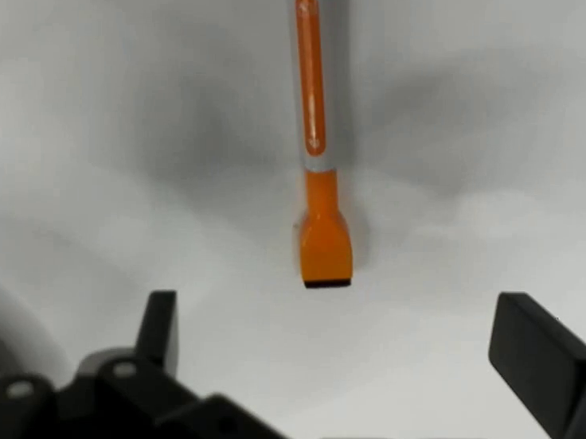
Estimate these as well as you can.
(1) distance camera the point at (399, 299)
No need to be exact.
Solution: 9 inches
(2) From the camera, how far is the point at (18, 417)? No need to be exact.
Solution: 4 inches
(3) Give me the range from the camera to the point at (406, 384). No need to be exact.
Solution: 10 inches
(4) Of the point at (12, 425) and the point at (127, 25), which one is farther from the camera?
Solution: the point at (127, 25)
(5) the camera and the point at (5, 275) less than 4 inches apart?
Solution: no
(6) What depth would a depth sensor at the camera report for the point at (56, 147)? No need to be exact.
Solution: 8 inches
